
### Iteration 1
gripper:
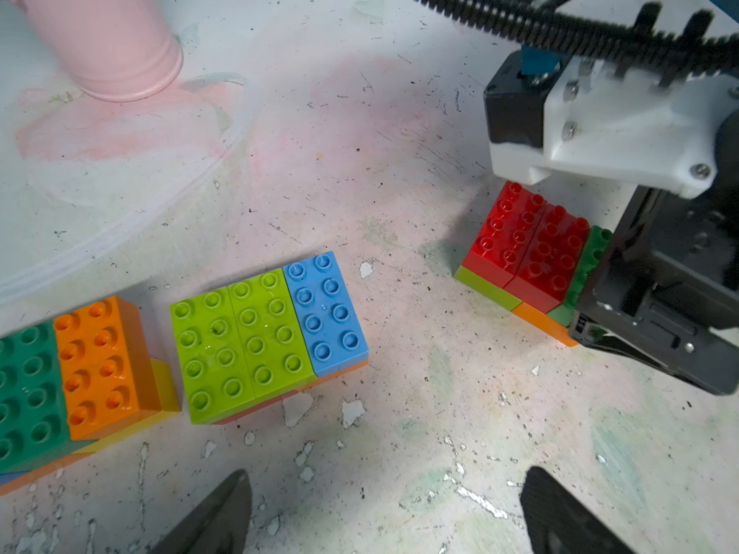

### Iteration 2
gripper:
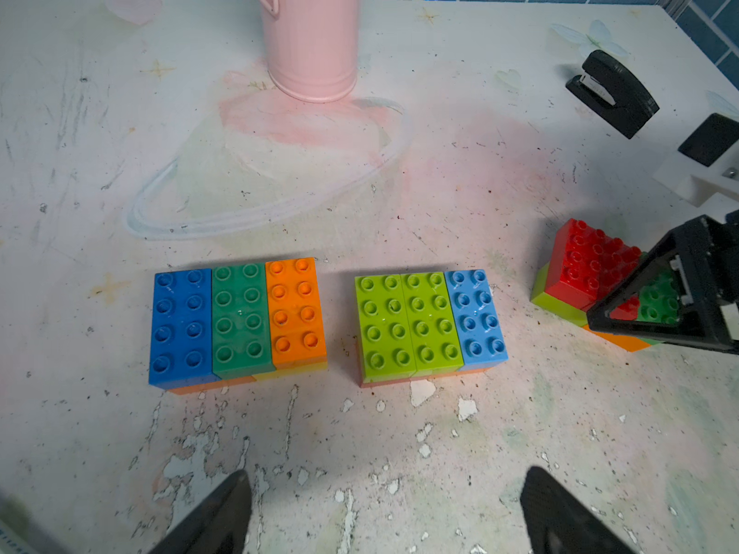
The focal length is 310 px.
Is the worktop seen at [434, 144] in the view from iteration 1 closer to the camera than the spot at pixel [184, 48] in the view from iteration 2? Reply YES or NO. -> YES.
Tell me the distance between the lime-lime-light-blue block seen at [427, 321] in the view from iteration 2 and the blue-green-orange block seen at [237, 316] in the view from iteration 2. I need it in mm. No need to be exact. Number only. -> 118
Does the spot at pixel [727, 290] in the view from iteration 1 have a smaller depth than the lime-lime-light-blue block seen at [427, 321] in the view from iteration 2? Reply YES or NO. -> YES.
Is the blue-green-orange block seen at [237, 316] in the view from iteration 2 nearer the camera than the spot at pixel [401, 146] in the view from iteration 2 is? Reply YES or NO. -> YES.
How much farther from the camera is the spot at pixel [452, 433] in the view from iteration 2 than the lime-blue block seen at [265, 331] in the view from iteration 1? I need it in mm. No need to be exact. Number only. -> 35
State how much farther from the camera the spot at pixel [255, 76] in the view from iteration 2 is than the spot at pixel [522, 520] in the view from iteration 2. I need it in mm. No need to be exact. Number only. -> 148
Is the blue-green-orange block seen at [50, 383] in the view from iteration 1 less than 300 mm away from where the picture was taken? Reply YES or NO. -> YES.
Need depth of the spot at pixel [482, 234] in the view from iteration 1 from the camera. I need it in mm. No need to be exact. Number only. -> 193
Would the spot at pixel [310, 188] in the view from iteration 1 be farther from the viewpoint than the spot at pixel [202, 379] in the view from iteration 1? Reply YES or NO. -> YES.
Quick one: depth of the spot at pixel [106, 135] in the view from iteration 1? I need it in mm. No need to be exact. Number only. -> 273
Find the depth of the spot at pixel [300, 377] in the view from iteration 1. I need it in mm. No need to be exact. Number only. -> 165
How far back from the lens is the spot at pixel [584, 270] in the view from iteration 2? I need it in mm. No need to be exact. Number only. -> 227
